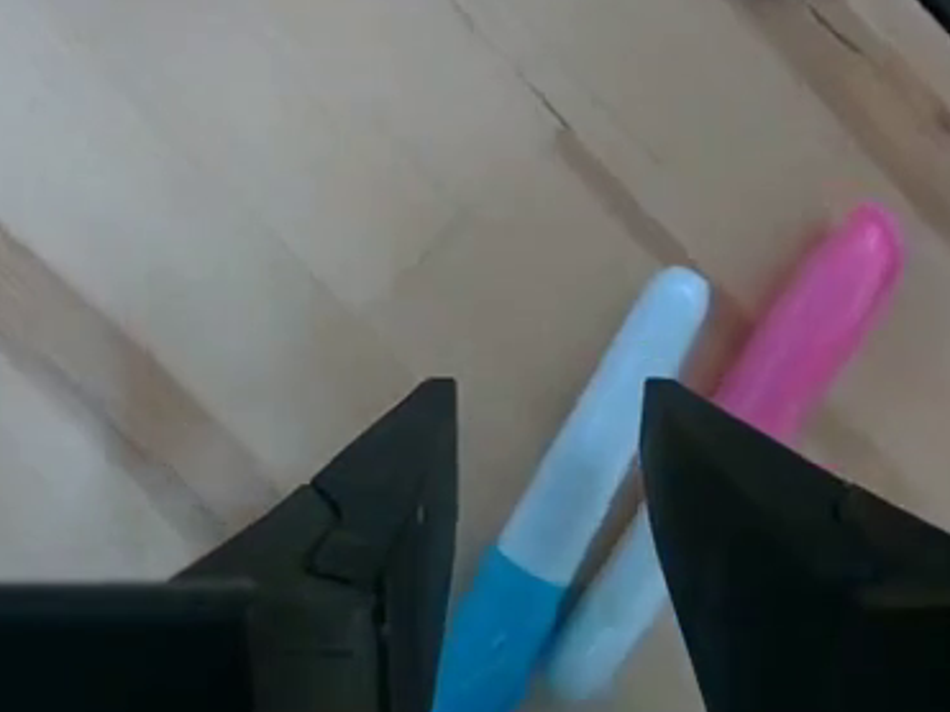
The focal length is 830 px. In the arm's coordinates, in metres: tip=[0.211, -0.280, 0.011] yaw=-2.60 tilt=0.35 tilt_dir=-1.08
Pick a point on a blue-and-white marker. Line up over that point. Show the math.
Blue-and-white marker: at (554, 505)
Where the gripper would land: (540, 396)
Error right in the picture ≈ 0.002 m
Error up in the picture ≈ -0.016 m
Picture right, in the arm's axes = (cos(yaw), sin(yaw)) = (cos(-2.60), sin(-2.60)) = (-0.857, -0.516)
Picture up, in the arm's axes = (-sin(yaw), cos(yaw)) = (0.516, -0.857)
Move = error right * picture right + error up * picture up = 0.002 * (-0.857, -0.516) + (-0.016) * (0.516, -0.857) = (-0.010, 0.013) m
Target = tip + move = (0.211, -0.280) + (-0.010, 0.013) = (0.201, -0.267) m
Distance to move = sqrt((-0.010)^2 + 0.013^2) = 0.016 m
Lined up to begin with (within 0.02 m)? 0.016 < 0.02, so yes
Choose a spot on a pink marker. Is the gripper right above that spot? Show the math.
Pink marker: at (807, 321)
Where the gripper would land: (540, 396)
Error right in the picture ≈ 0.043 m
Error up in the picture ≈ 0.011 m
Picture right, in the arm's axes = (cos(yaw), sin(yaw)) = (cos(-2.60), sin(-2.60)) = (-0.857, -0.516)
Picture up, in the arm's axes = (-sin(yaw), cos(yaw)) = (0.516, -0.857)
Move = error right * picture right + error up * picture up = 0.043 * (-0.857, -0.516) + 0.011 * (0.516, -0.857) = (-0.031, -0.032) m
Target = tip + move = (0.211, -0.280) + (-0.031, -0.032) = (0.180, -0.312) m
Distance to move = sqrt((-0.031)^2 + (-0.032)^2) = 0.045 m
Lined up (within 0.02 m)? 0.045 >= 0.02, so no
